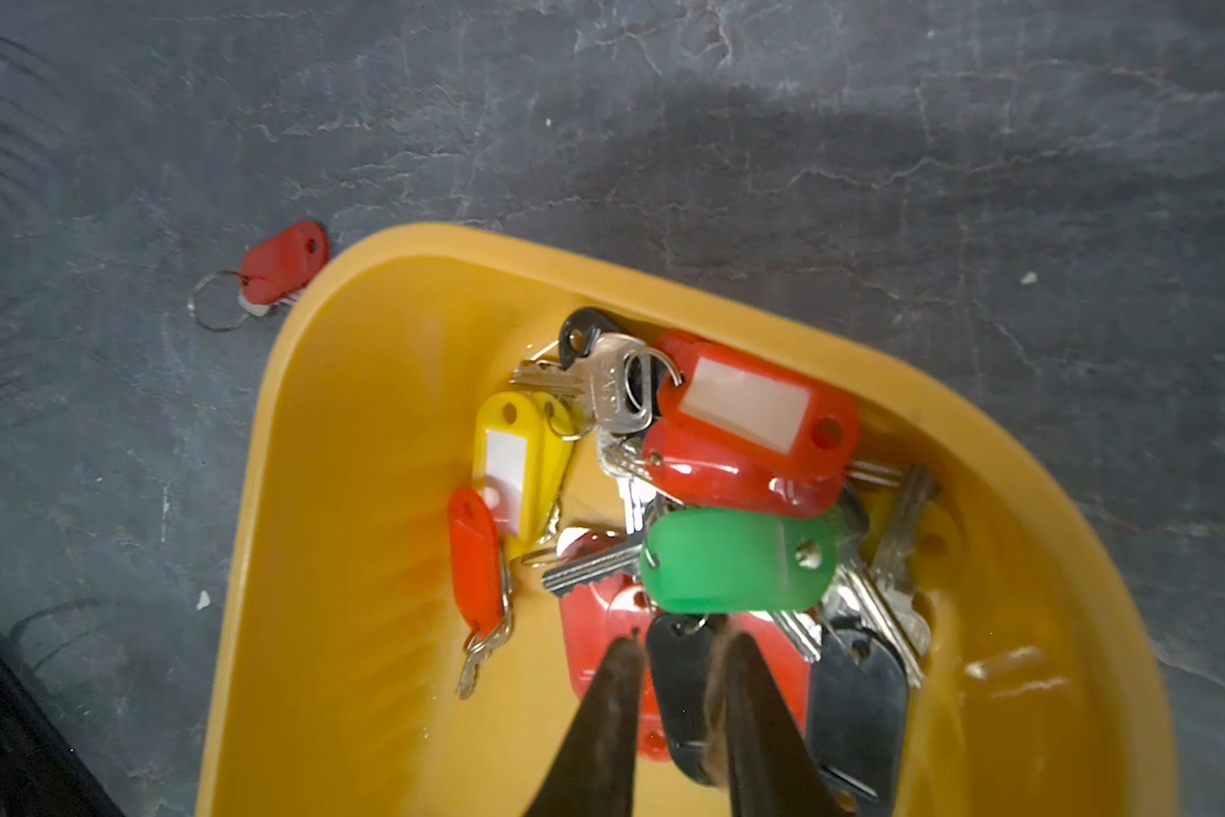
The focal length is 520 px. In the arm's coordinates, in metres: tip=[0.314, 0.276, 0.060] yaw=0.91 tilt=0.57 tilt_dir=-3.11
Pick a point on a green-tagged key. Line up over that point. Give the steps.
Green-tagged key: pixel (721, 561)
Going straight down, the gripper lands at: (732, 579)
Gap right in the image ≈ -0.004 m
Gap up in the image ≈ 0.003 m
Image right, in the arm's axes = (cos(yaw), sin(yaw)) = (cos(0.91), sin(0.91)) = (0.614, 0.790)
Image up, in the arm's axes = (-sin(yaw), cos(yaw)) = (-0.790, 0.614)
Move = gap right * image right + gap up * image up = -0.004 * (0.614, 0.790) + 0.003 * (-0.790, 0.614) = (-0.005, -0.001) m
Goal = tip + move = (0.314, 0.276) + (-0.005, -0.001) = (0.309, 0.275) m
Length of the move = sqrt((-0.005)^2 + (-0.001)^2) = 0.005 m
Lined up already (within 0.02 m)? 0.005 < 0.02, so yes
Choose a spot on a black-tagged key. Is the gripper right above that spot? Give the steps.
Black-tagged key: pixel (861, 691)
Going straight down, the gripper lands at: (732, 579)
Gap right in the image ≈ 0.028 m
Gap up in the image ≈ -0.025 m
Image right, in the arm's axes = (cos(yaw), sin(yaw)) = (cos(0.91), sin(0.91)) = (0.614, 0.790)
Image up, in the arm's axes = (-sin(yaw), cos(yaw)) = (-0.790, 0.614)
Move = gap right * image right + gap up * image up = 0.028 * (0.614, 0.790) + (-0.025) * (-0.790, 0.614) = (0.037, 0.007) m
Goal = tip + move = (0.314, 0.276) + (0.037, 0.007) = (0.351, 0.283) m
Length of the move = sqrt(0.037^2 + 0.007^2) = 0.038 m
Lined up (within 0.02 m)? 0.038 >= 0.02, so no
